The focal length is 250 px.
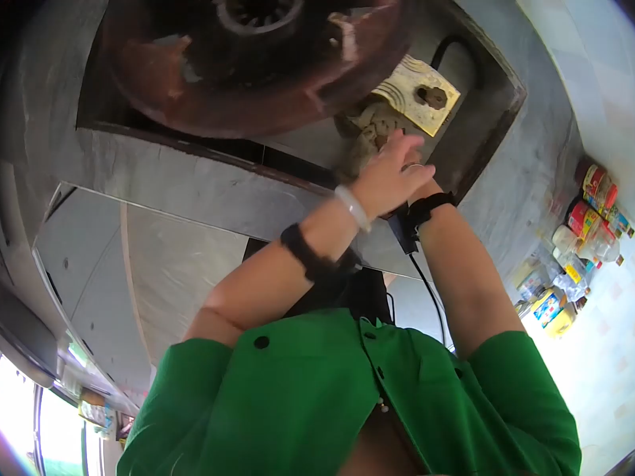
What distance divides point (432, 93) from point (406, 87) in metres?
0.041

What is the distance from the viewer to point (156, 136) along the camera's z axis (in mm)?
252

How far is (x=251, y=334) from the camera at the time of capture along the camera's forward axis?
19.5 cm

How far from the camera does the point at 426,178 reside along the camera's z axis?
0.259 metres

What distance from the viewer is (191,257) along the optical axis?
53.56 inches

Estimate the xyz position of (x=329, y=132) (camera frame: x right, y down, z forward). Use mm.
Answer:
(23, -219, 472)

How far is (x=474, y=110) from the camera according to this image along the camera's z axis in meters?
0.390

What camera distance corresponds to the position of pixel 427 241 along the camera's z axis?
12.30 inches

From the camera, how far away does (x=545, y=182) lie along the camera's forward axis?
40.6cm

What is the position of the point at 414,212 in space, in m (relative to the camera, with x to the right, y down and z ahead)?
(0.140, -0.037, 0.333)

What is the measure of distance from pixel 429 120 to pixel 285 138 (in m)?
0.280

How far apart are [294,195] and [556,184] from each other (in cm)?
71.2

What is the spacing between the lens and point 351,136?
42.0 centimetres

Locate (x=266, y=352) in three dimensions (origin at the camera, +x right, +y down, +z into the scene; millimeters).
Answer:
(-40, 89, 173)

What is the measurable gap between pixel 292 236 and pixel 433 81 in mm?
316

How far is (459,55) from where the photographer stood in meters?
0.371
